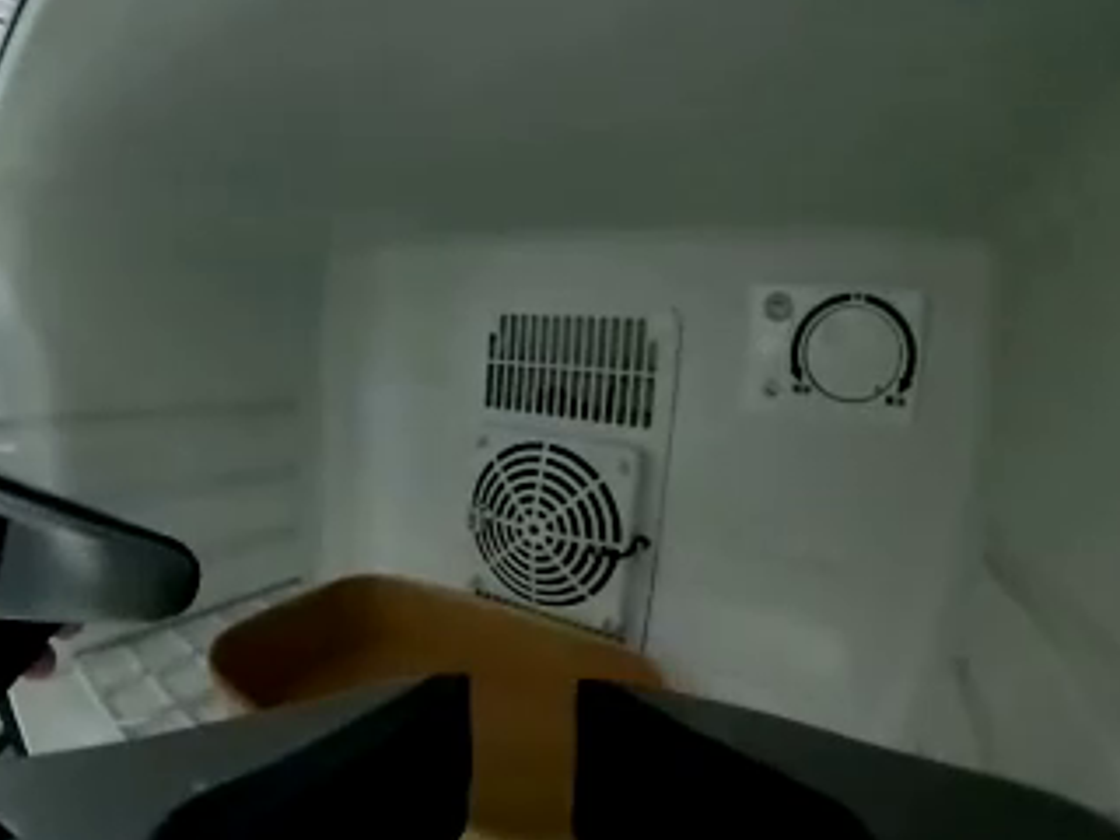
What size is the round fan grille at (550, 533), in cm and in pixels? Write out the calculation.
True size: about 8.2 cm
Edge pixels: (506, 445), (584, 602)
Apparent size = sqrt((584 - 506)^2 + (602 - 445)^2) = 175 px
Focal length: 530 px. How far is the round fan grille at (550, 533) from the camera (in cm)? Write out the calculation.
Distance = focal length * true size / apparent size = 530 * 8.2 / 175 = 24.8 cm
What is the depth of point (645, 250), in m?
0.217
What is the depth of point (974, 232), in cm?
14.1
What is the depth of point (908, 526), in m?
0.169
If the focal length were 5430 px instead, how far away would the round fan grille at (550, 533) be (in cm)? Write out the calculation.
Distance = focal length * true size / apparent size = 5430 * 8.2 / 175 = 254.4 cm
